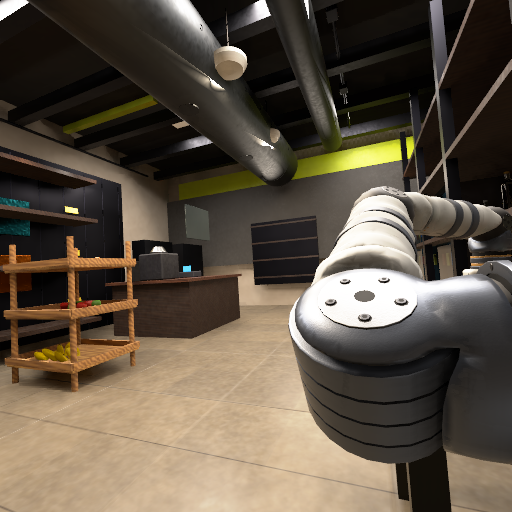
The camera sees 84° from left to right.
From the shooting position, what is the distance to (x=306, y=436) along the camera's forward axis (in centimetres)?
170.7

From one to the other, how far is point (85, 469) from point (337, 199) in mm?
6863

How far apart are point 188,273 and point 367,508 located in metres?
4.83

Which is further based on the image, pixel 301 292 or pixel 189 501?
pixel 301 292

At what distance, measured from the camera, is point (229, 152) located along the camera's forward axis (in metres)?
5.08

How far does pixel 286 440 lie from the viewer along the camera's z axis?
1680 mm

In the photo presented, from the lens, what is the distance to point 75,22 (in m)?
2.30

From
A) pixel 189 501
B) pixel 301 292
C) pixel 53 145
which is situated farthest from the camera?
pixel 301 292

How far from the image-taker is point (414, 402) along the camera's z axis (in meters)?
0.14

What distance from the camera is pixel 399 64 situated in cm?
492.5

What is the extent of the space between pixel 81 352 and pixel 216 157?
604.4 centimetres

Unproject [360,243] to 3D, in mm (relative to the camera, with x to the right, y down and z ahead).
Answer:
(94, -11, 256)

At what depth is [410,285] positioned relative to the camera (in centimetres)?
17.8

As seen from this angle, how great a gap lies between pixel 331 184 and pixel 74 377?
21.430 feet

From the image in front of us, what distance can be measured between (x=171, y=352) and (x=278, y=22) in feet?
13.44

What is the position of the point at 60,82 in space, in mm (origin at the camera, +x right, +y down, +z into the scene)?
(-3319, -2945, 4828)

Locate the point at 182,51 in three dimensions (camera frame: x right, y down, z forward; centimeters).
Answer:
(-74.7, -207.9, 289.2)

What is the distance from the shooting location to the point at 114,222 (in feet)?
19.86

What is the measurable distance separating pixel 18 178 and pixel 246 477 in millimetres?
5271

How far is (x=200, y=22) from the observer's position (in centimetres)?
303.0

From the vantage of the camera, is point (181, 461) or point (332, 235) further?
point (332, 235)

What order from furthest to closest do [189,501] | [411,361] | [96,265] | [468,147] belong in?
[96,265] → [468,147] → [189,501] → [411,361]

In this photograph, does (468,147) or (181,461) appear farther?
(468,147)
